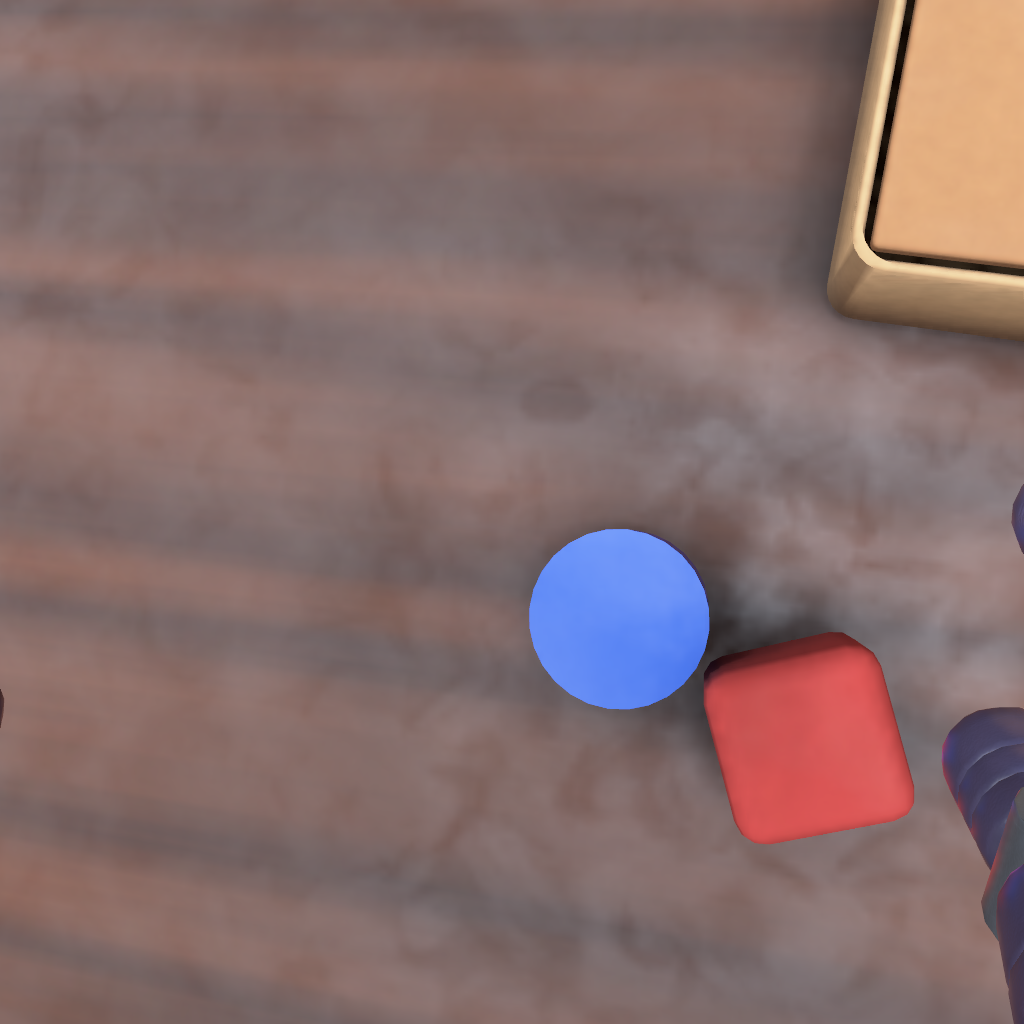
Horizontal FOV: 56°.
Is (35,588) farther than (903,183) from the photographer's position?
Yes

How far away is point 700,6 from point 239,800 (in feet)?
1.05

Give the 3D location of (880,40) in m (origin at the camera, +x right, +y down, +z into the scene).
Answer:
(0.106, -0.136, 0.278)

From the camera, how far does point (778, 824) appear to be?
0.27 metres

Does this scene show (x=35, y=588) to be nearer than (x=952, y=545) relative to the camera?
No

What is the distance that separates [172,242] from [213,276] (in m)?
0.02

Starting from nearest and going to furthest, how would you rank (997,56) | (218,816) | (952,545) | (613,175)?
1. (997,56)
2. (952,545)
3. (613,175)
4. (218,816)

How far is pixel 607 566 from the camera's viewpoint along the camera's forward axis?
29.0 centimetres

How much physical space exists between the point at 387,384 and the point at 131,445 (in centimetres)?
10.3

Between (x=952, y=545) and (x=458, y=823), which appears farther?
(x=458, y=823)

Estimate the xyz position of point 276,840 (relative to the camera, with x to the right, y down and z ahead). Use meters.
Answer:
(-0.085, 0.118, 0.347)

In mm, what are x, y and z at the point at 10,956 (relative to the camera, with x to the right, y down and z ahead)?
(-191, 169, 367)

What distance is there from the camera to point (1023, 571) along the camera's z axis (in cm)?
30.1

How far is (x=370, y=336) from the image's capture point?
0.34 meters

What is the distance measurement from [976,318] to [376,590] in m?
0.21

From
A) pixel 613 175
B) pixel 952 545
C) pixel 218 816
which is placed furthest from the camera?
pixel 218 816

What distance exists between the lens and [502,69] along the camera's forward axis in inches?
13.34

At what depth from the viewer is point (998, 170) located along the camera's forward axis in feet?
0.81

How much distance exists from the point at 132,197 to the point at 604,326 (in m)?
0.19

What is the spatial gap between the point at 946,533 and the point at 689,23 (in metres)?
0.19

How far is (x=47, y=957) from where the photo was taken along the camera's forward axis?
36.4 centimetres

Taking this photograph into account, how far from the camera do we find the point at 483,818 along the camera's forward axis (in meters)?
0.33

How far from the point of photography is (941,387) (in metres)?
0.31
